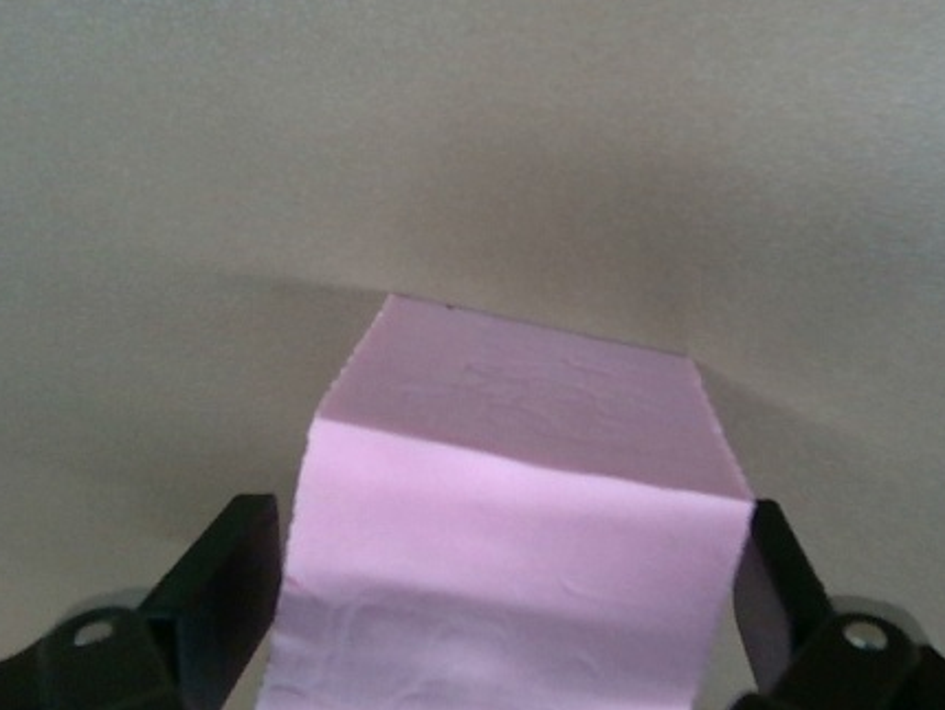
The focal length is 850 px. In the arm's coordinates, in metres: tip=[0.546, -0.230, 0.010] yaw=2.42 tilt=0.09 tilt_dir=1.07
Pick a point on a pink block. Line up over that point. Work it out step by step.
Pink block: at (508, 577)
Going straight down, the gripper lands at: (504, 553)
Error right in the image ≈ 0.003 m
Error up in the image ≈ 0.022 m (as if seen from straight overhead; perspective puts the point's pixel below the landing spot)
Image right, in the arm's axes = (cos(yaw), sin(yaw)) = (cos(2.42), sin(2.42)) = (-0.751, 0.661)
Image up, in the arm's axes = (-sin(yaw), cos(yaw)) = (-0.661, -0.751)
Move = error right × image right + error up × image up = 0.003 × (-0.751, 0.661) + 0.022 × (-0.661, -0.751) = (-0.017, -0.015) m
New position = tip + move = (0.546, -0.230) + (-0.017, -0.015) = (0.529, -0.245) m
Distance to move = √((-0.017)² + (-0.015)²) = 0.023 m
Lined up to begin with (within 0.02 m)? 0.023 ≥ 0.02, so no
